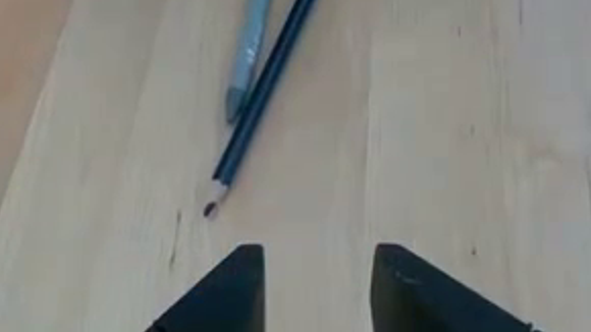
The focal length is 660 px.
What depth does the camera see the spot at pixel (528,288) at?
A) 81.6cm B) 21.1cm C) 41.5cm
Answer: B
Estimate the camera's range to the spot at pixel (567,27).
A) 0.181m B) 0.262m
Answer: B
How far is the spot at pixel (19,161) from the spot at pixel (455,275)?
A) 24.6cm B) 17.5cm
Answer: B
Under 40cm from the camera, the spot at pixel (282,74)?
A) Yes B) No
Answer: A
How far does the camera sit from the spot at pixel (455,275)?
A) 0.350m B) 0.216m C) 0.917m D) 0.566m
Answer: B
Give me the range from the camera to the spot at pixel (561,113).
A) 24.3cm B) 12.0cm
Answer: A
